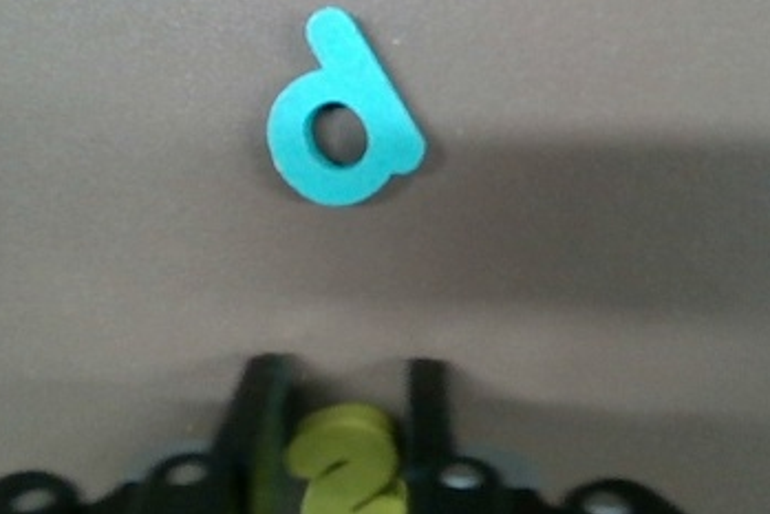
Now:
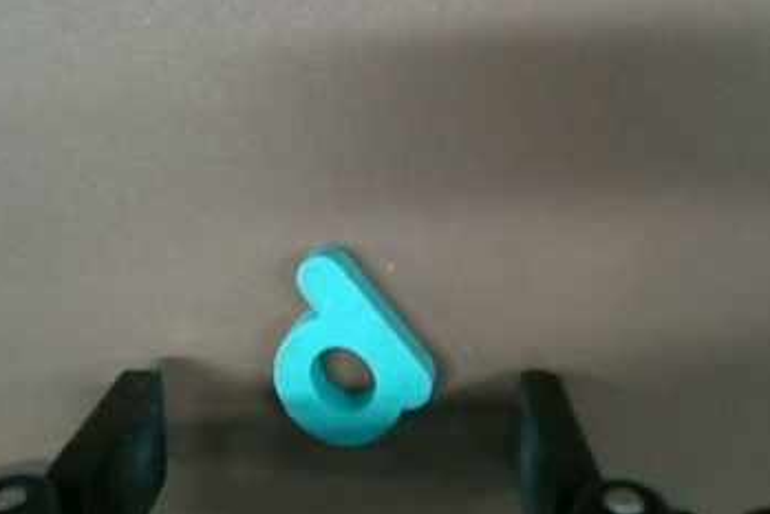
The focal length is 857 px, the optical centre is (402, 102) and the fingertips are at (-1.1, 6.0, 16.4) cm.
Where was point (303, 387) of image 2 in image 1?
[296, 142]
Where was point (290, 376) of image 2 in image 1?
[285, 126]
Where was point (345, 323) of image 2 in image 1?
[347, 77]
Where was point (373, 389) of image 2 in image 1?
[362, 156]
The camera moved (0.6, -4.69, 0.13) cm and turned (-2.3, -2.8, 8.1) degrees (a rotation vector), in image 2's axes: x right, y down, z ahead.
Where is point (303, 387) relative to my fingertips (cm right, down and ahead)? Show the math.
Match in image 1: (296, 142)
Lens distortion: small
Corrected for the turn = (296, 142) rotated by (2.3, 2.8, -8.1) degrees = (343, 119)
Parallax in y = 119 - 387 = -268 px
Pixels from centre = 119 - 102 = 17 px
Depth = (focal length × move down - pixels from centre × move ahead) / parallax = (857 × (-4.69) - 17 × 0.13) / (-268) = (-4019.33 - 2.21) / (-268) = -4021.54 / (-268) = 15.0 cm
Right of the camera = (x - centre x) × depth / focal length = (303 - 402) × 15.0 / 857 = -1.7 cm
Down from the camera = (y - centre y) × depth / focal length = (387 - 102) × 15.0 / 857 = 5.0 cm
From the fingertips = (right, down, depth) - fingertips = (-1.7, 5.0, 15.0) - (-1.1, 6.0, 16.4) = (-0.6, -1.0, -1.4) cm
Between the fingers? maybe
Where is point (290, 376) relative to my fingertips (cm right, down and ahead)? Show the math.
Match in image 1: (285, 126)
Lens distortion: small
Corrected for the turn = (285, 126) rotated by (2.3, 2.8, -8.1) degrees = (329, 105)
Parallax in y = 105 - 376 = -271 px
Pixels from centre = 105 - 102 = 3 px
Depth = (focal length × move down - pixels from centre × move ahead) / parallax = (857 × (-4.69) - 3 × 0.13) / (-271) = (-4019.33 - 0.39) / (-271) = -4019.72 / (-271) = 14.8 cm
Right of the camera = (x - centre x) × depth / focal length = (290 - 402) × 14.8 / 857 = -1.9 cm
Down from the camera = (y - centre y) × depth / focal length = (376 - 102) × 14.8 / 857 = 4.7 cm
From the fingertips = (right, down, depth) - fingertips = (-1.9, 4.7, 14.8) - (-1.1, 6.0, 16.4) = (-0.8, -1.3, -1.6) cm
Between the fingers? maybe
